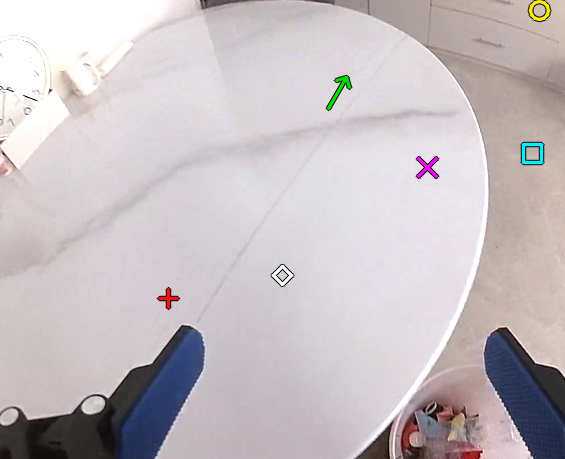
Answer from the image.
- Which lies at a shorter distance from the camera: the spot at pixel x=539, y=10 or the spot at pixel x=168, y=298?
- The spot at pixel x=168, y=298, it seems.
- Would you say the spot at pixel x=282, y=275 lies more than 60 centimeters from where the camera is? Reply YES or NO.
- NO.
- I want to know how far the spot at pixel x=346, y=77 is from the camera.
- Around 55.8 centimeters.
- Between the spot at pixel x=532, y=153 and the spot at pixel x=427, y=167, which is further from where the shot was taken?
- The spot at pixel x=532, y=153 is deeper.
